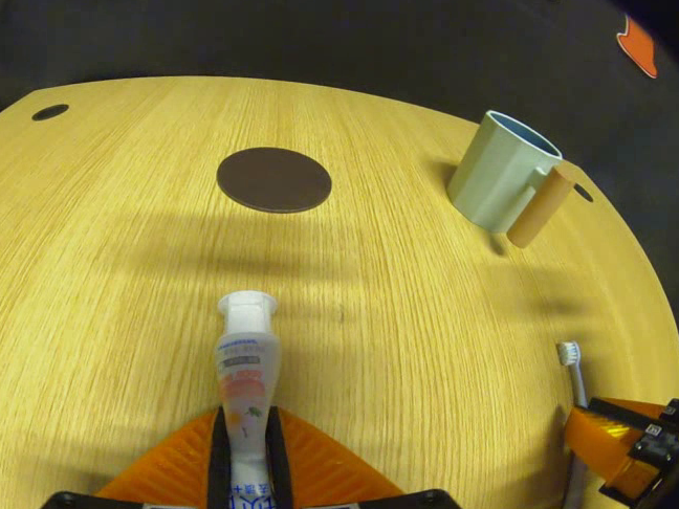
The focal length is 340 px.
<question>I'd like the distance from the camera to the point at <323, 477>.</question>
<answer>approx. 8.1 centimetres</answer>
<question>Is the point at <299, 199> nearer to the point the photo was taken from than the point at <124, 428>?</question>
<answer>no</answer>
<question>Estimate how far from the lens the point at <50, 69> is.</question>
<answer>approx. 28.6 centimetres</answer>
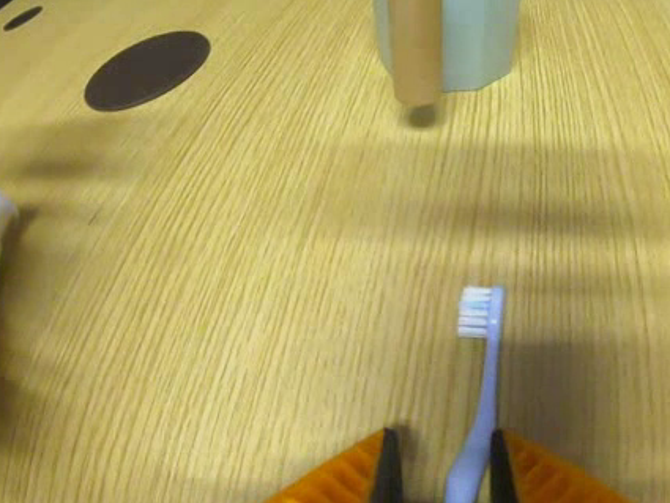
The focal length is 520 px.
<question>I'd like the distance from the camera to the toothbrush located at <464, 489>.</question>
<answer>approx. 13.2 centimetres</answer>
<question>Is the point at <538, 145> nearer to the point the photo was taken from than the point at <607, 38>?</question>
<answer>yes</answer>
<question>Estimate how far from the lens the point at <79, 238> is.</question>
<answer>approx. 22.4 centimetres</answer>
